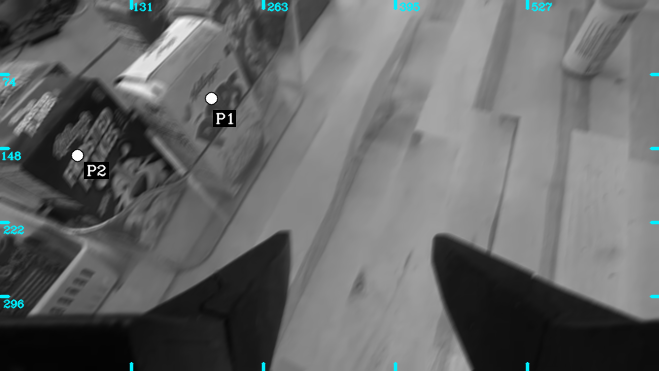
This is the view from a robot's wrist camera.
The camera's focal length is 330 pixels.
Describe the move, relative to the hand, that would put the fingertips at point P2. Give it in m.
Left: 0.172 m, up: 0.004 m and forward: 0.107 m.
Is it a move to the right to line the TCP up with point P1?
No.
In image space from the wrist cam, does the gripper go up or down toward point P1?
Up.
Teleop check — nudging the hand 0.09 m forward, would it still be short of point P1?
Yes.
